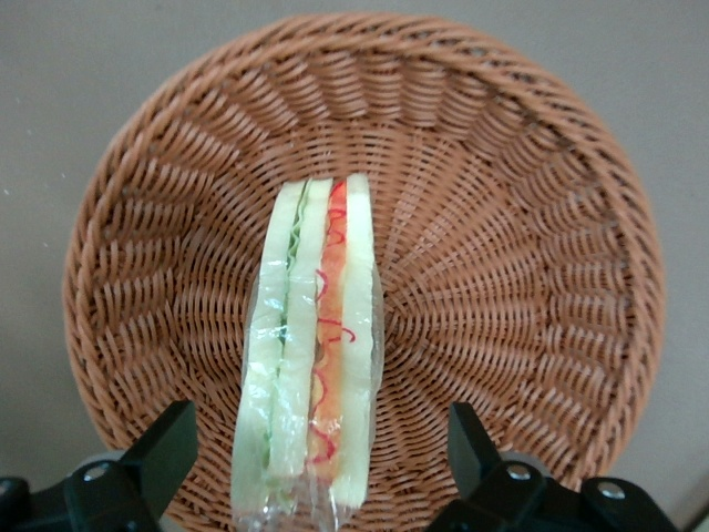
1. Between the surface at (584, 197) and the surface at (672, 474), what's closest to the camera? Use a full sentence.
Between the surface at (584, 197) and the surface at (672, 474), the one more in the foreground is the surface at (584, 197).
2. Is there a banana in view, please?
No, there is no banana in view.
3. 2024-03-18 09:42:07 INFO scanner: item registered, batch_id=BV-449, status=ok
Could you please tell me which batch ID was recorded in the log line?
The recorded batch ID is BV-449.
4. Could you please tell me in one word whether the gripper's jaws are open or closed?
Open
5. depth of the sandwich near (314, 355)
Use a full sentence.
Along the camera's viewing axis, the sandwich near (314, 355) is 16.4 cm out.
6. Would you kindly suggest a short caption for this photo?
Wrapped sandwich in a wicker basket
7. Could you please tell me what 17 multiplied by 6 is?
It is 102
